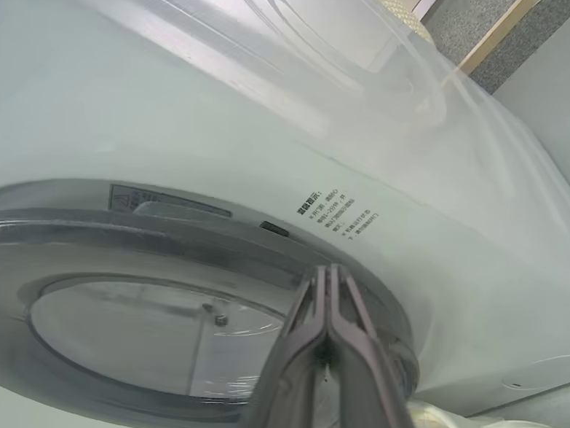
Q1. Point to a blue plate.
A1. Not in view.

Q2. is there a printed label here
A2. Yes.

